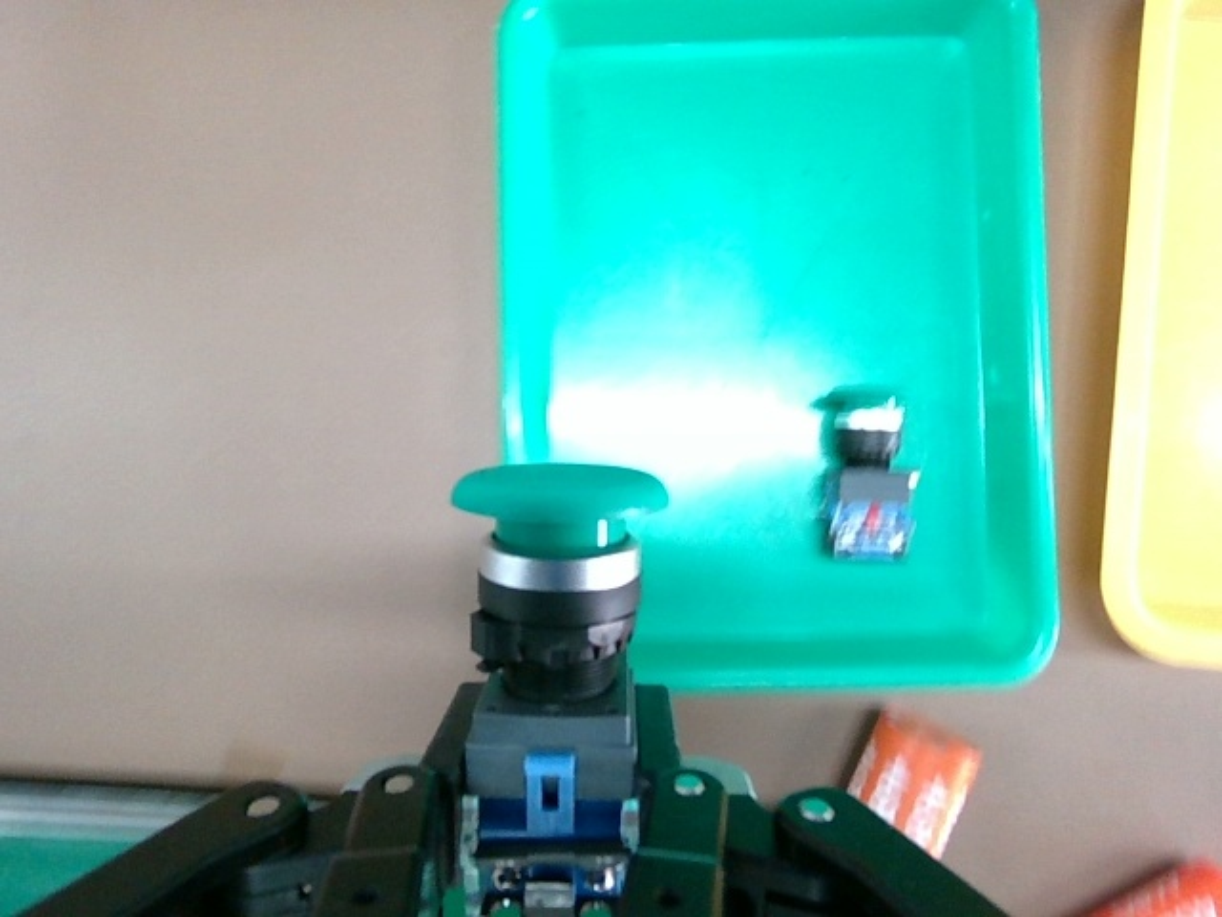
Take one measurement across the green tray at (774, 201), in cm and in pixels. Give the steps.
Real span ≈ 24.8 cm
Opposite edges: (505, 346), (1045, 338)
Span in pixels = √((1045 − 505)² + (346 − 338)²) = 540 px
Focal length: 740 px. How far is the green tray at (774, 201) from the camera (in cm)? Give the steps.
Depth = focal length × real span / span in pixels = 740 × 24.8 / 540 = 34.0 cm
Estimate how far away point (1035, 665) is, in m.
0.334
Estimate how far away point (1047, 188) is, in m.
0.359
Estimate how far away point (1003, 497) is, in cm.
35.0
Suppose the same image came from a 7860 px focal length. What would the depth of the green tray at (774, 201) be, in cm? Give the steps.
Depth = focal length × real span / span in pixels = 7860 × 24.8 / 540 = 361.0 cm
